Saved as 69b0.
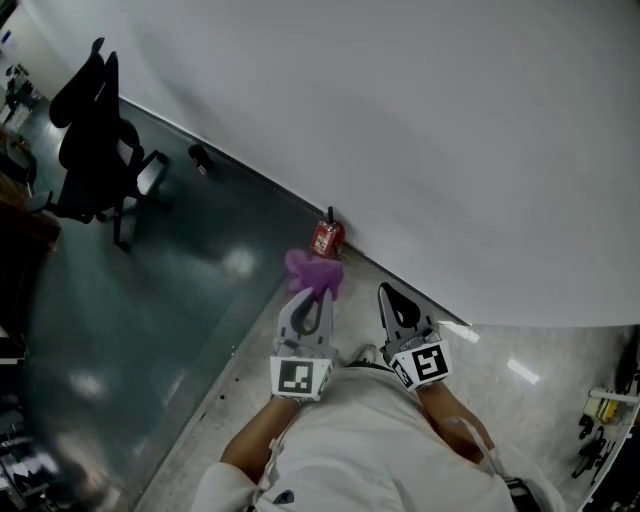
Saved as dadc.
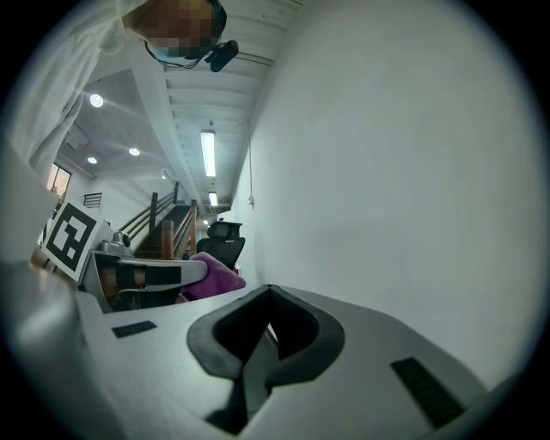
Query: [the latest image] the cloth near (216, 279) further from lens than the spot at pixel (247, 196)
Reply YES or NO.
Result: NO
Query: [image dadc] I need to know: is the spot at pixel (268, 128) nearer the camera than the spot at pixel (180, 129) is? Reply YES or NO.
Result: YES
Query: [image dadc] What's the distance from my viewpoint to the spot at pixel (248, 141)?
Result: I'd estimate 1.66 m.
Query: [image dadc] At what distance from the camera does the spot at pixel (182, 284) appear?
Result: About 0.12 m from the camera.
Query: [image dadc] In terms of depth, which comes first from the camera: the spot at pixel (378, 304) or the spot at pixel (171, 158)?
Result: the spot at pixel (378, 304)
